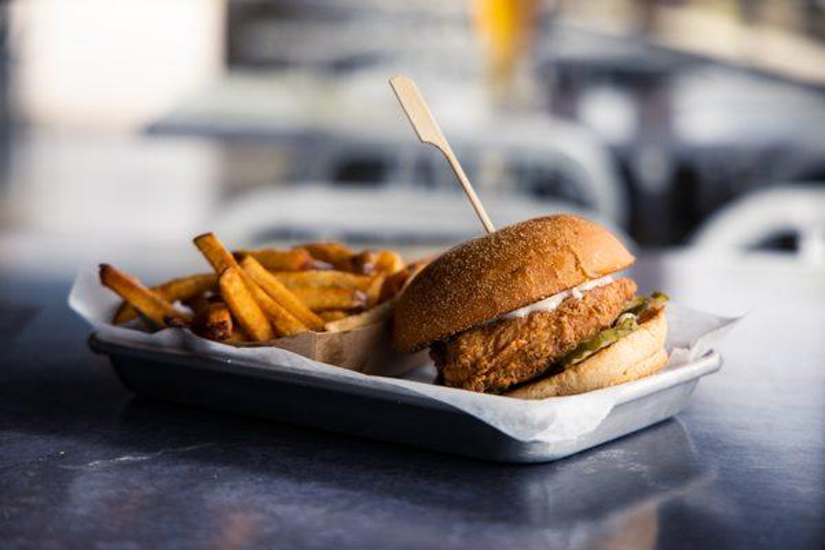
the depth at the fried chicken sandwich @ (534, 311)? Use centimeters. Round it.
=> I'd estimate 83 centimeters.
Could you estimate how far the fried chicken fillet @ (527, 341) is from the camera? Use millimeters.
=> 816 millimeters from the camera.
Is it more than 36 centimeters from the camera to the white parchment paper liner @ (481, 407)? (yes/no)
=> Yes
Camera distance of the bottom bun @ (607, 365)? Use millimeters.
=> 807 millimeters or so.
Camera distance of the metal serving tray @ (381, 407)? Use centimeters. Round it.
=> 79 centimeters from the camera.
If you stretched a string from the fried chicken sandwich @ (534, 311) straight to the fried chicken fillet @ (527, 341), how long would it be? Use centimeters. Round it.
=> Straight line: 2 centimeters.
